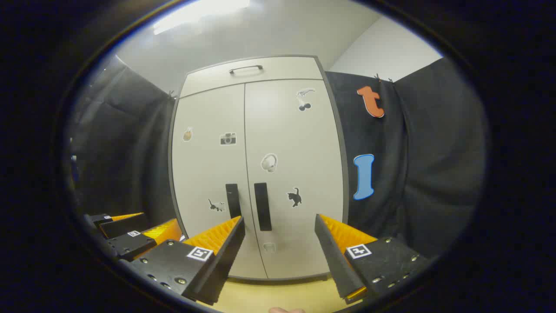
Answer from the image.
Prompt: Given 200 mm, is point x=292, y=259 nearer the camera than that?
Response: no

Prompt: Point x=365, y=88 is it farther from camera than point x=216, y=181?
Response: yes

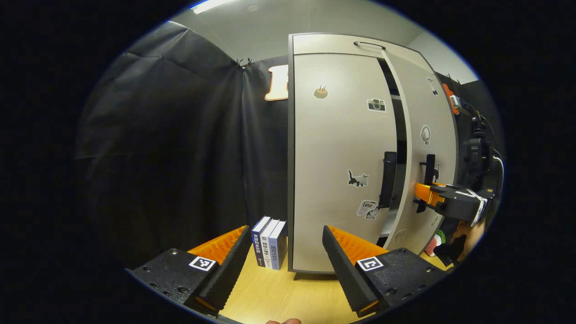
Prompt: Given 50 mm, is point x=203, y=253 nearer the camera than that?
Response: no

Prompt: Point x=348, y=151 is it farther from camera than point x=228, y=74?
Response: no

